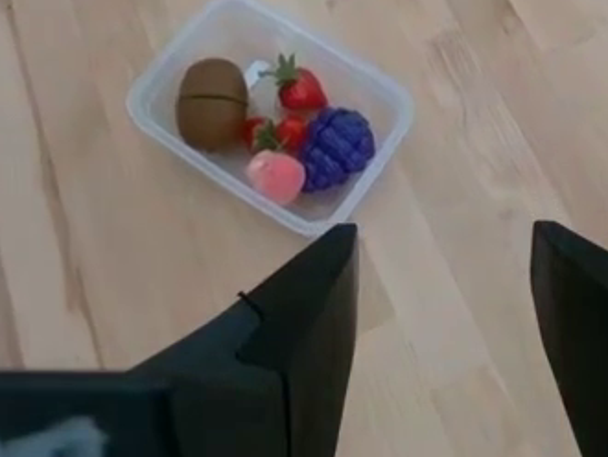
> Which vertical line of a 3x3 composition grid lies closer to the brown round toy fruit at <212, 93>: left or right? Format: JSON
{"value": "left"}
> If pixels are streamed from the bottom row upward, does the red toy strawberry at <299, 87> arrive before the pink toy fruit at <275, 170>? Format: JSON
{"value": "no"}
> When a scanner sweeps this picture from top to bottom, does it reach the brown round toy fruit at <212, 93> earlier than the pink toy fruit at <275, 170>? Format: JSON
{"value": "yes"}
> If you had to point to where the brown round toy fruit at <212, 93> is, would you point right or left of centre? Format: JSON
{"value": "left"}
